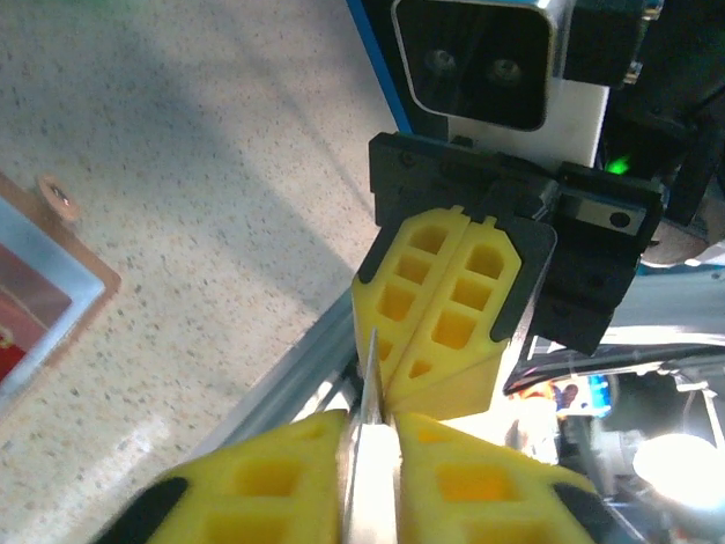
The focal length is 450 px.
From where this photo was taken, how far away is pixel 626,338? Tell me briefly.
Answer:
Roughly 0.394 meters from the viewpoint.
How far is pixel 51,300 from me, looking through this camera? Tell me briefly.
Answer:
Approximately 0.213 meters.
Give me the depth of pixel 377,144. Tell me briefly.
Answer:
That's 0.166 meters.
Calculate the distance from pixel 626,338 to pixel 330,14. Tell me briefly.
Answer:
Around 0.492 meters, point to point.
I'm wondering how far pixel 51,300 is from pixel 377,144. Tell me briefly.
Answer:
0.172 meters
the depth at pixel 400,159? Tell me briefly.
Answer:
Roughly 0.164 meters from the viewpoint.
